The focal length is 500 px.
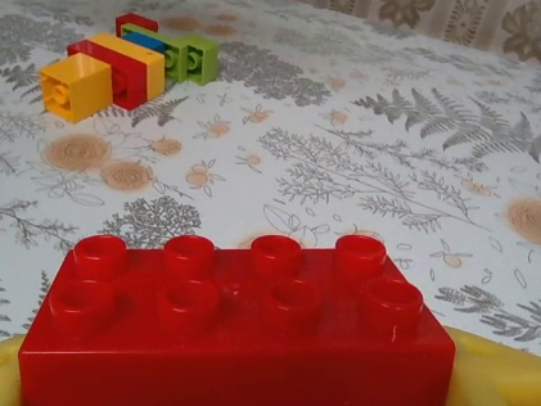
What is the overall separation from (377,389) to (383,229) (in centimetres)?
22.2

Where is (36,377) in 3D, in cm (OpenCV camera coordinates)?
(-3.3, 2.4, 6.9)

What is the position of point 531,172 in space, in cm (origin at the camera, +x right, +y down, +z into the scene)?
(18.0, -2.1, 36.0)

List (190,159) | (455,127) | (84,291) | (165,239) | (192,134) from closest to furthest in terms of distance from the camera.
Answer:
(84,291), (165,239), (190,159), (192,134), (455,127)

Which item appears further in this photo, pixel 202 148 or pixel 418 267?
pixel 202 148

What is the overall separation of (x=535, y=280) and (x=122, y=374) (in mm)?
264

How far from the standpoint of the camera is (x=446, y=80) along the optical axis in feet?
1.517

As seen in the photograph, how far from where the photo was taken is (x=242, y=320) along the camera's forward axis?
7.7 cm

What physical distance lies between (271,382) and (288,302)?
1.2 centimetres

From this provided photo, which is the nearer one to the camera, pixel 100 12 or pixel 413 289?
pixel 413 289

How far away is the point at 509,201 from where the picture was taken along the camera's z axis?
0.331 meters

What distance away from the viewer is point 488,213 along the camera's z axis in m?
0.319

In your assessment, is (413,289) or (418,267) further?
(418,267)

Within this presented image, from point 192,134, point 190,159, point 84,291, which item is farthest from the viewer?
point 192,134

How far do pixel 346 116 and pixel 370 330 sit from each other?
12.85 inches

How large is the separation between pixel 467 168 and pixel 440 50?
0.214 m

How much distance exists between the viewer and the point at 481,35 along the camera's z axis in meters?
0.563

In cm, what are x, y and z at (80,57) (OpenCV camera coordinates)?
(-13.7, -10.5, 34.5)

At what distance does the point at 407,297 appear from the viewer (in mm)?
80

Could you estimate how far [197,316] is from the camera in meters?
0.072

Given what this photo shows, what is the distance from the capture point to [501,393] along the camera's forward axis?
0.073 m

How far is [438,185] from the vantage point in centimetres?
33.5

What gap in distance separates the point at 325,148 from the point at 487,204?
10.8cm
